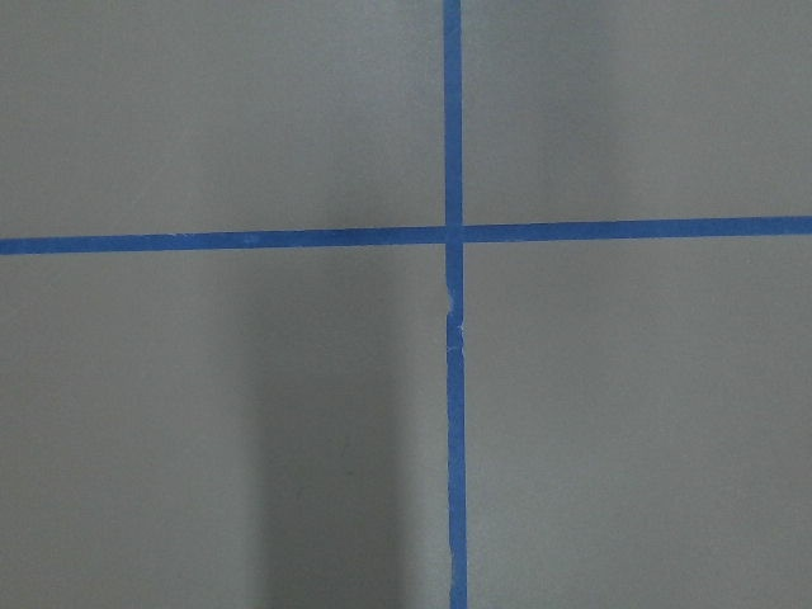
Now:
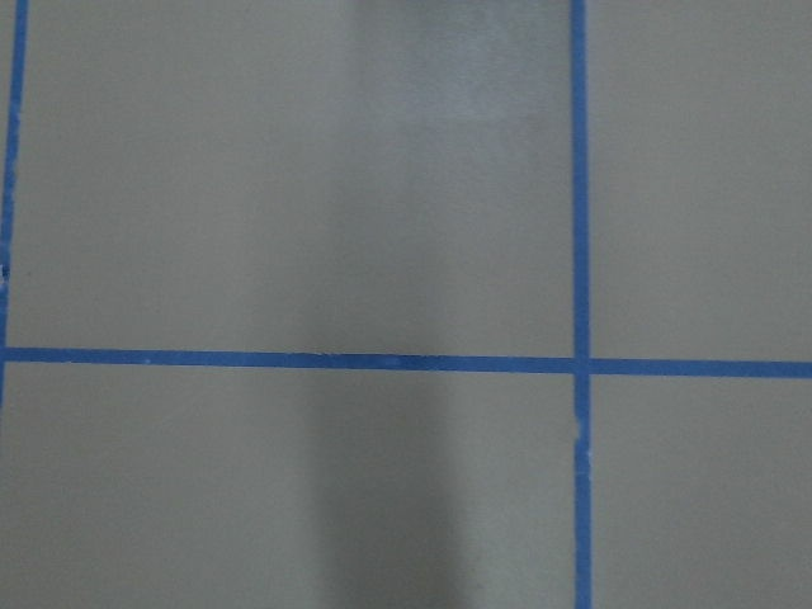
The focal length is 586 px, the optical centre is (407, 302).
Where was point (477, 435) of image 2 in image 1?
[345, 313]
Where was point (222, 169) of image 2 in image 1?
[62, 33]
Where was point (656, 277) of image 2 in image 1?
[532, 134]
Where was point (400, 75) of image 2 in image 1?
out of view
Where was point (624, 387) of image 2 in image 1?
[499, 255]
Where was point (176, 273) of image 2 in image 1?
[18, 151]
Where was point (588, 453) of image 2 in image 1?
[461, 327]
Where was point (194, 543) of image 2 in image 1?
[53, 439]
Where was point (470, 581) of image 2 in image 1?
[340, 466]
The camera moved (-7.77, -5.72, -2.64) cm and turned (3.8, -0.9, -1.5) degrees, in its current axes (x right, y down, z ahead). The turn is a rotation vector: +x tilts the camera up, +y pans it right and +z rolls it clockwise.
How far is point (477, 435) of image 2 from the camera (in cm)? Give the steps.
Same point in image 1: (345, 313)
Lens distortion: small
With the camera's turn undone = (345, 313) rotated by (-3.8, 0.9, 1.5) degrees = (353, 350)
Parallax in x = 353 - 477 = -124 px
Pixels from centre = 353 - 407 = -54 px
Depth = (focal length · move right - pixels from centre · move ahead) / parallax = (586 · (-7.77) - (-54) · (-2.64)) / (-124) = (-4553.22 - 142.56) / (-124) = -4695.78 / (-124) = 37.9 cm
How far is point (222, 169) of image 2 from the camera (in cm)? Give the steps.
Same point in image 1: (62, 33)
Lens distortion: small
With the camera's turn undone = (62, 33) rotated by (-3.8, 0.9, 1.5) degrees = (90, 72)
Parallax in x = 90 - 222 = -132 px
Pixels from centre = 90 - 407 = -317 px
Depth = (focal length · move right - pixels from centre · move ahead) / parallax = (586 · (-7.77) - (-317) · (-2.64)) / (-132) = (-4553.22 - 836.88) / (-132) = -5390.1 / (-132) = 40.8 cm
